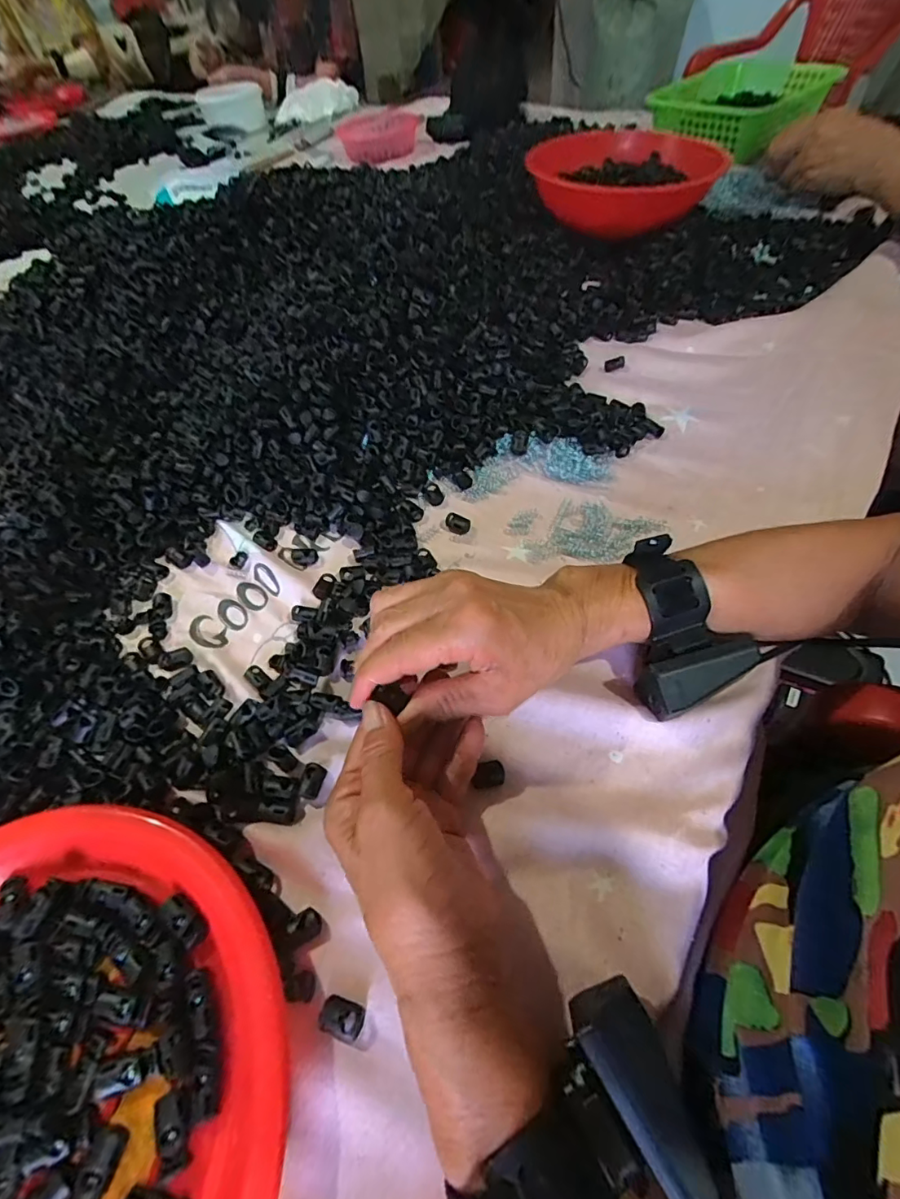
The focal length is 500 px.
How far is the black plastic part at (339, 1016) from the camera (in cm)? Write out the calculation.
Endpoints: (319, 1011), (363, 1028)
Physical span ≈ 2.2 cm
Span in the image = √((363 − 319)² + (1028 − 1011)²) = 47 px
Distance = focal length × physical span ÷ span in the image = 500 × 2.2 ÷ 47 = 23.4 cm
